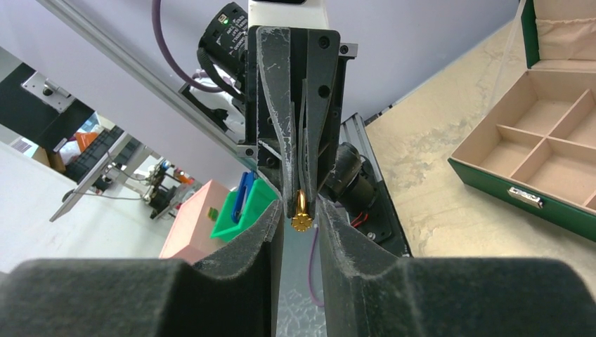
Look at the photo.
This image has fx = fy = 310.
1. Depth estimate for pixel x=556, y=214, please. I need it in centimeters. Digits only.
31.8
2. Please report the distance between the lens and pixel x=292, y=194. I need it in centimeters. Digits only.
16.2
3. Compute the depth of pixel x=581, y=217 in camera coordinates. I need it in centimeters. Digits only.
29.0
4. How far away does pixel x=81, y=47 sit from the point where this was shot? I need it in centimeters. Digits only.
68.6
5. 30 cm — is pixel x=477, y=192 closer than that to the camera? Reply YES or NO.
NO.
